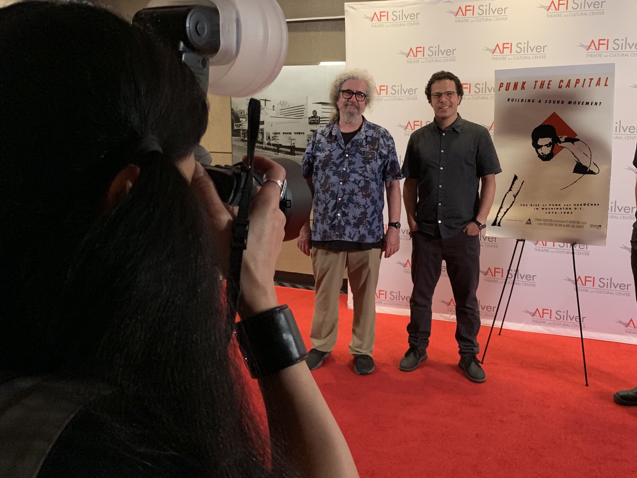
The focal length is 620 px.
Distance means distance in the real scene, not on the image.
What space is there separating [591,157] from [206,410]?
3.13 metres

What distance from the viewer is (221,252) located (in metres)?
0.75

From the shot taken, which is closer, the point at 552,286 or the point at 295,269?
the point at 552,286

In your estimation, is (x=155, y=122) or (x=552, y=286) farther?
(x=552, y=286)

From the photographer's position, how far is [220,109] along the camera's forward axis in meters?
5.53

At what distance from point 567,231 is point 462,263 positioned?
60 centimetres

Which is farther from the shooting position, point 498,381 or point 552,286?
point 552,286

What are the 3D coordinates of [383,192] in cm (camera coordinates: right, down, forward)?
(38, -27, 358)

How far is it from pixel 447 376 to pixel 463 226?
2.76 ft

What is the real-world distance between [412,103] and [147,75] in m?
4.03

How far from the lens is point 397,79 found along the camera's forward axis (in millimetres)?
4402

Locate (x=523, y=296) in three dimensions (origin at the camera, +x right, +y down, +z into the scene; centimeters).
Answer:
(142, 40, 427)

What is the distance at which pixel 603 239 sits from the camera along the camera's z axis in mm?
3229

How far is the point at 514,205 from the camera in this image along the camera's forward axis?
3449 millimetres

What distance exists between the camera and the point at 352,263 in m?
3.60

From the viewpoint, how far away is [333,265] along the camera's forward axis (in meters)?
3.58

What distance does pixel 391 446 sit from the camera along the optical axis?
2728 millimetres

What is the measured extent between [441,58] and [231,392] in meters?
4.08

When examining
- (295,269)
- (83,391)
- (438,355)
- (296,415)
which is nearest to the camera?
(83,391)

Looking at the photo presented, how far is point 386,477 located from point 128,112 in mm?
2274

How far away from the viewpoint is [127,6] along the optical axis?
19.3ft

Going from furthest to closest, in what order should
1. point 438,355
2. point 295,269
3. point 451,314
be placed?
1. point 295,269
2. point 451,314
3. point 438,355

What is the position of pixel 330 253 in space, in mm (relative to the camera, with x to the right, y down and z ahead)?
(68, 81, 3574)
